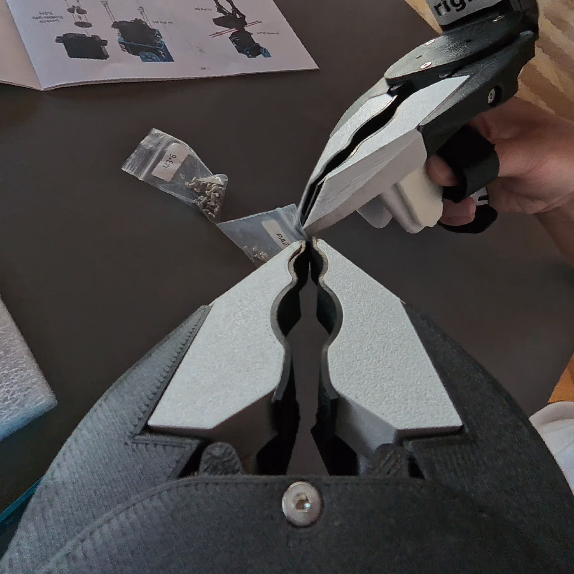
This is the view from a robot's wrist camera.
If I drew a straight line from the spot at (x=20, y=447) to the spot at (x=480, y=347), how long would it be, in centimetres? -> About 25.5 cm, straight-line.
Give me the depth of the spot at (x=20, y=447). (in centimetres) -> Roughly 14.7 cm.
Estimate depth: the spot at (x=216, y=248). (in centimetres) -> I'd say 20.1 cm.
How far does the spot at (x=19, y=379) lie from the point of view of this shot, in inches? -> Somewhere near 5.7 in.
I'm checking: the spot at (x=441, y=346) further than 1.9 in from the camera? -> Yes.
